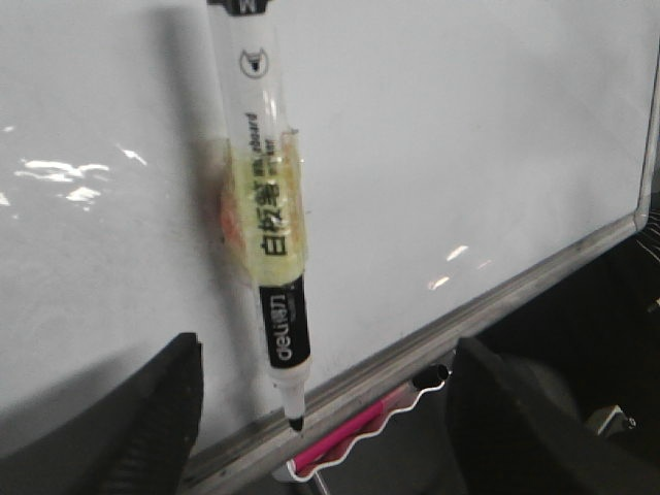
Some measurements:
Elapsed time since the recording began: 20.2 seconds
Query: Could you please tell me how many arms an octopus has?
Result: An octopus has eight arms.
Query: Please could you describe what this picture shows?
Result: A white and black Deli marker with a yellowish patch around its middle is seen tip-down in front of a glossy white surface with a metal edge, with dark gripper fingers at the bottom and a pink object with a wavy white edge below.
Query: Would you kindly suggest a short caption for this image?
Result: Deli marker in front of a glossy white board
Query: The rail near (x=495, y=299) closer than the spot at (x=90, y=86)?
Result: nope
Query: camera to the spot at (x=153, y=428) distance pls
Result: Its depth is about 8.2 cm.
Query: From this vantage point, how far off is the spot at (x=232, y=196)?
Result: Depth: 13.8 cm.
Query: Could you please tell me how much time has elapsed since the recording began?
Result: 20.2 seconds have elapsed since the recording began.
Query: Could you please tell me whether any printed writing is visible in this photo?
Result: Yes, there is printed writing visible in the photo.
